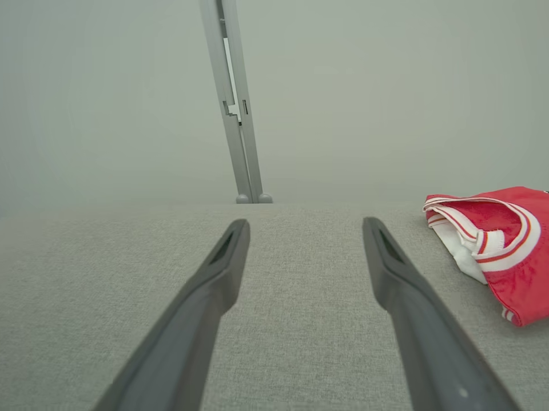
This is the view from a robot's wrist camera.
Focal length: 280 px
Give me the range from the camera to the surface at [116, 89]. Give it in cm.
About 75.6 cm from the camera.
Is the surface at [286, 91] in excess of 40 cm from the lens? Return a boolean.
True
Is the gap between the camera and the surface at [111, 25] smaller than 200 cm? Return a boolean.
True
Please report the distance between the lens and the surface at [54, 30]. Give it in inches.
Maybe 27.8 in.
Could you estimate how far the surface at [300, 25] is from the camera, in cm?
The depth is 62.1 cm.
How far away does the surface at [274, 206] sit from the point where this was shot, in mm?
Roughly 472 mm.
